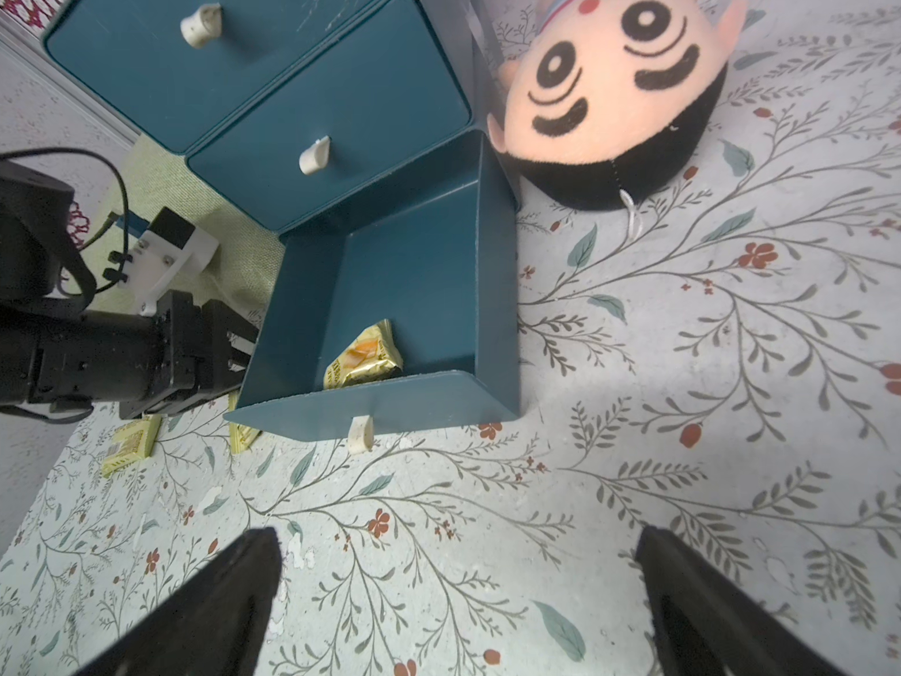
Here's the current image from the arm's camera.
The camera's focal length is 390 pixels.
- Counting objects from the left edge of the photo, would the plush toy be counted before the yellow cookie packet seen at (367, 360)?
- no
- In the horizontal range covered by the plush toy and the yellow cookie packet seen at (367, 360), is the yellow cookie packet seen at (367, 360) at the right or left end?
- left
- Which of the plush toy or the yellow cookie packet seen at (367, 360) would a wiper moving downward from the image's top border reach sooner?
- the plush toy
